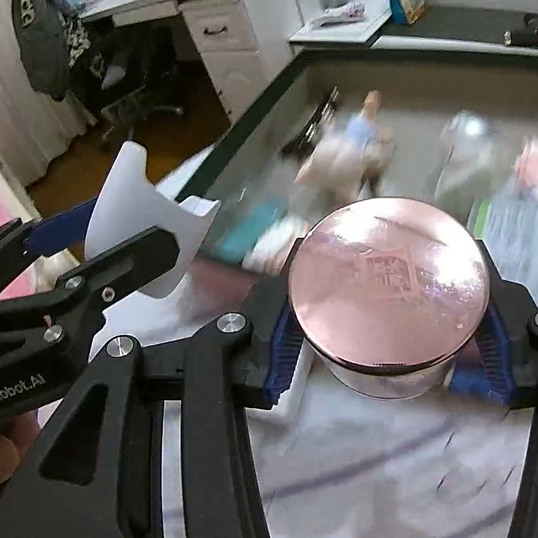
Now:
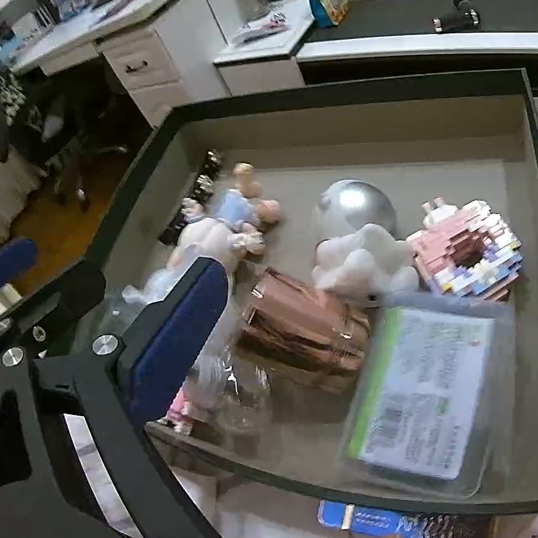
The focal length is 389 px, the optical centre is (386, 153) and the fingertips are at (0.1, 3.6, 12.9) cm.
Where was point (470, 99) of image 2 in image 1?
out of view
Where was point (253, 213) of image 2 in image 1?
[376, 137]
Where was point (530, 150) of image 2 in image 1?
out of view
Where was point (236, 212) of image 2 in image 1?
[360, 135]
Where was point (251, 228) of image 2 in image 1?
[376, 147]
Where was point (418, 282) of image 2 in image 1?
[518, 193]
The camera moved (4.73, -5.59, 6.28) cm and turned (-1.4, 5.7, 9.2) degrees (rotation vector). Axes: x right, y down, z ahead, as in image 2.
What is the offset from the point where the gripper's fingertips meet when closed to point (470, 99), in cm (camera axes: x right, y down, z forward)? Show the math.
Same point in image 1: out of view, so can't triangulate
Depth by eye: about 24.4 cm
Right of the camera: about 5.4 cm
Down from the camera: about -3.5 cm
Offset = (right, down, depth) - fingertips = (5.4, -3.5, 24.4) - (0.1, 3.6, 12.9) = (5.3, -7.1, 11.5) cm
If I closed now, would that point be between the fingertips? no
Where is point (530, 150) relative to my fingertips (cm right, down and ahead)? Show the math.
Same point in image 1: out of view, so can't triangulate
Depth by eye: about 21.7 cm
Right of the camera: about 8.4 cm
Down from the camera: about -0.2 cm
Offset = (right, down, depth) - fingertips = (8.4, -0.2, 21.7) - (0.1, 3.6, 12.9) = (8.3, -3.8, 8.8) cm
If I closed now, would that point be between the fingertips? no
